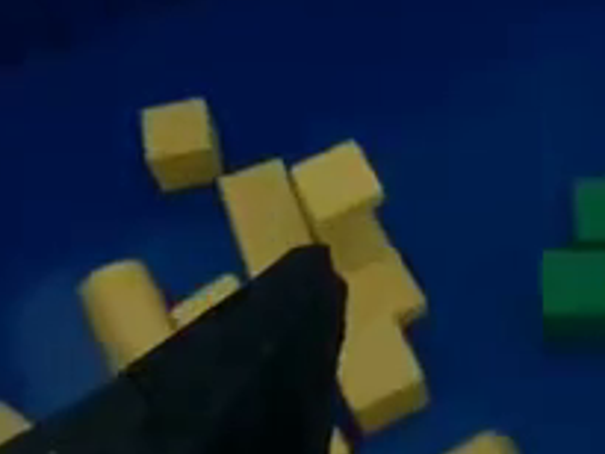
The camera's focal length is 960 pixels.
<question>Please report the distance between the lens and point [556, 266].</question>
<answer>approximately 0.395m</answer>
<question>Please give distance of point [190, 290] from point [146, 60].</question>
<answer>approximately 0.135m</answer>
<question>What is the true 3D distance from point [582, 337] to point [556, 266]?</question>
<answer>approximately 0.033m</answer>
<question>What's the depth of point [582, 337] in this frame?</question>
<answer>approximately 0.399m</answer>
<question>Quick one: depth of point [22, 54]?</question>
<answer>approximately 0.519m</answer>
